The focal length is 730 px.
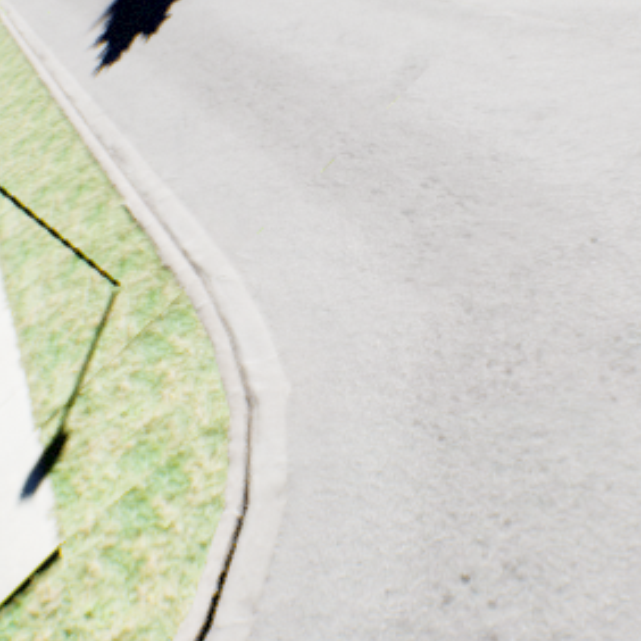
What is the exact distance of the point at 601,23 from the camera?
6400 millimetres

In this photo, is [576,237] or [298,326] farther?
[298,326]

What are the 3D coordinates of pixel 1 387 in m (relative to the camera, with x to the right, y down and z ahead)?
(-3.49, 0.64, 8.58)

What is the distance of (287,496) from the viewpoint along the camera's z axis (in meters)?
5.53

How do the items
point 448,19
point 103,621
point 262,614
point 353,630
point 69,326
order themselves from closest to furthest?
point 353,630 < point 262,614 < point 103,621 < point 448,19 < point 69,326

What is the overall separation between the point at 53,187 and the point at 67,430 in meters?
5.26

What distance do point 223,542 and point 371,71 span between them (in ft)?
17.7

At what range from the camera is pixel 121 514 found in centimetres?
630

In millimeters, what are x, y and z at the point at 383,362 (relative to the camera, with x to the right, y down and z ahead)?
(492, 278, 5688)

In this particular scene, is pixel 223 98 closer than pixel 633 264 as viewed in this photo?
No

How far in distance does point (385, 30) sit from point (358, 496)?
5.95 meters

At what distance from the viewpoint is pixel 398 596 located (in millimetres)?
4651

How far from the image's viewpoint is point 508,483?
460cm

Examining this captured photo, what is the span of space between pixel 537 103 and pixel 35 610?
584 cm

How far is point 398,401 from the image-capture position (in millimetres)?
5406

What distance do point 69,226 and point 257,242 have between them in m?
3.78

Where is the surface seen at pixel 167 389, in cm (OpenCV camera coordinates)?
(-135, 55, 687)

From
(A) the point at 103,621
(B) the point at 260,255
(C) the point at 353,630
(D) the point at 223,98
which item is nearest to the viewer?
(C) the point at 353,630

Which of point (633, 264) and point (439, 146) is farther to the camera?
point (439, 146)

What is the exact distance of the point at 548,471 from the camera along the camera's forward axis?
4.49 m

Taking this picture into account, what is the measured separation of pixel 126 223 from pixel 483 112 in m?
4.78

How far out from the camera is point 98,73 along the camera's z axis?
45.7ft

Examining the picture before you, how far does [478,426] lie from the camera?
492cm
